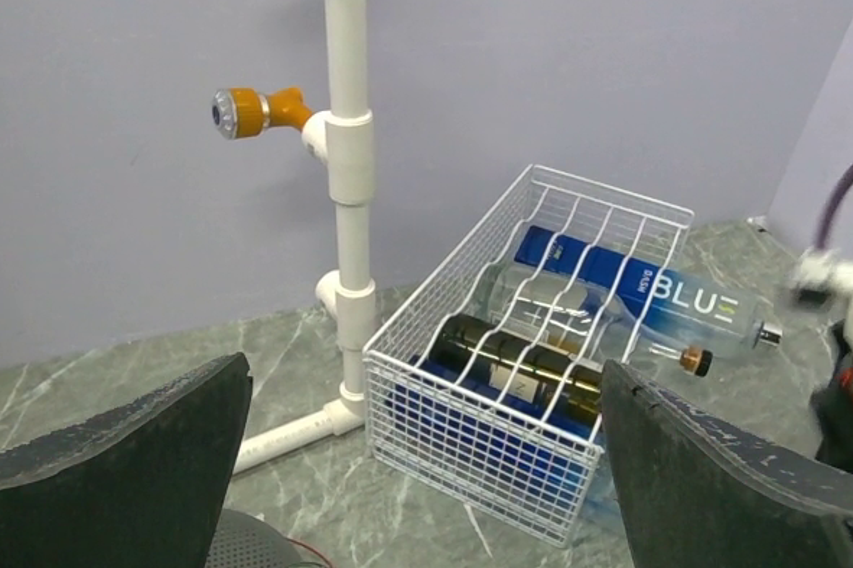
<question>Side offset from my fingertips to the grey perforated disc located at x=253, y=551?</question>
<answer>13.8 centimetres left</answer>
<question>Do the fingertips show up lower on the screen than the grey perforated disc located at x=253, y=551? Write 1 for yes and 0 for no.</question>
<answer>0</answer>
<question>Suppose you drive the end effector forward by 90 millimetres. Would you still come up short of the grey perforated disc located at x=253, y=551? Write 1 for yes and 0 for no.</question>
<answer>0</answer>
